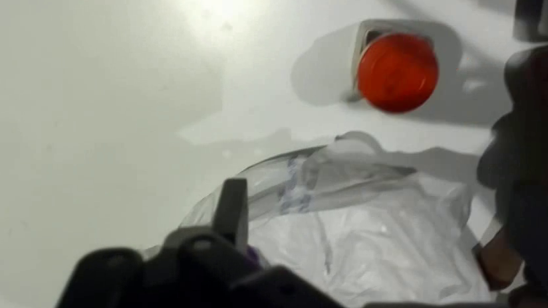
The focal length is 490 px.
1. Looking at this photo, would you say the bag at [366, 249] is nearer to the camera than pixel [477, 19]?
no
2. Could you estimate how far pixel [268, 168] is from the camera? [cm] Leave out the unit.
38.7
3. Tell me the distance from the viewpoint to the counter at [80, 87]. [cm] Leave out the unit.
41.1
4. How far does pixel [304, 239] lie from the point of view of this shot? [cm] Leave out the unit.
40.5
5. nearer the camera? pixel [100, 31] or pixel [127, 278]
pixel [127, 278]
